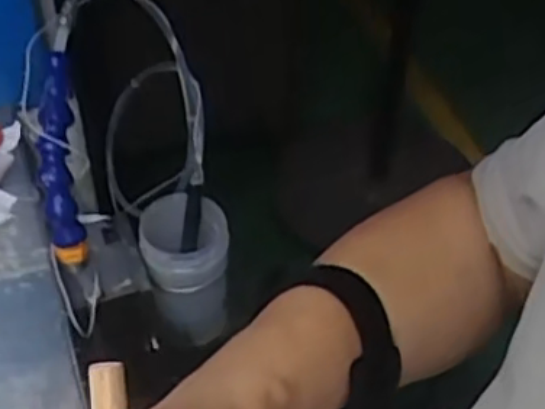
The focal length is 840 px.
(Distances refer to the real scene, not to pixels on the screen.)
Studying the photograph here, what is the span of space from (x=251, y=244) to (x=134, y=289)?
1.096 meters

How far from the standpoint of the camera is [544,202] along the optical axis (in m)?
0.357

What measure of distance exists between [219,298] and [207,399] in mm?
426

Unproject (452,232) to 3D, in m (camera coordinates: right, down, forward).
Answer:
(0.093, 0.015, 0.432)

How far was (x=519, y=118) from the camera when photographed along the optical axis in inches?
62.36

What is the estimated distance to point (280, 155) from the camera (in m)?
1.752

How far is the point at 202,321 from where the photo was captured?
2.470 feet

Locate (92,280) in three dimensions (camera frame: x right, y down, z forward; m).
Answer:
(-0.140, 0.060, 0.655)

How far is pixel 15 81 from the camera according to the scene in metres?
0.859

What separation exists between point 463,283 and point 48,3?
0.535 meters

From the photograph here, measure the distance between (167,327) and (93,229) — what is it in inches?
4.26

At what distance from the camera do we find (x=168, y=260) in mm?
687

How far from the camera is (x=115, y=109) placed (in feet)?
2.858

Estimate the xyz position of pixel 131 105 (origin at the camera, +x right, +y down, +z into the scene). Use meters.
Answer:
(-0.145, -0.101, 0.872)

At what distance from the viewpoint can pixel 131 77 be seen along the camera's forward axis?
2.726ft

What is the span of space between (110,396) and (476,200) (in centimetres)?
26.9

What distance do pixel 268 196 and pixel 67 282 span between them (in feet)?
3.666

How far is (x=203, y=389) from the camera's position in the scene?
31.5 centimetres
